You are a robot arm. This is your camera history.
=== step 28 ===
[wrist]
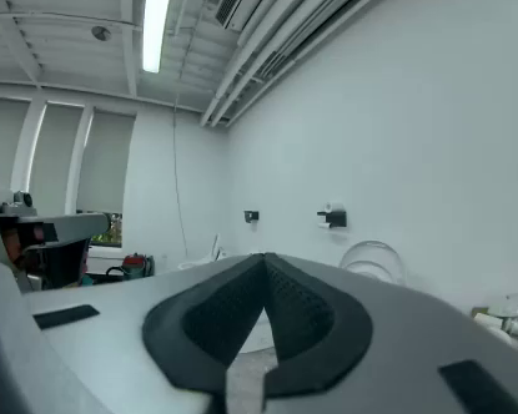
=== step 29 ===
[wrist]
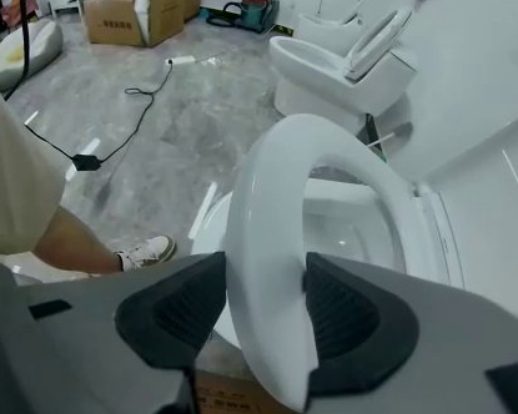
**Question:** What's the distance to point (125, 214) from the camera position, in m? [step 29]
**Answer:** 0.68m.

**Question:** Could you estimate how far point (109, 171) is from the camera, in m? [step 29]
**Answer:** 0.72m.

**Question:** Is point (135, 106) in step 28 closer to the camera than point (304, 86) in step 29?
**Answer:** No.

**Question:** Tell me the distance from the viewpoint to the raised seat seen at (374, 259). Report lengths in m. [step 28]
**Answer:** 0.83m.

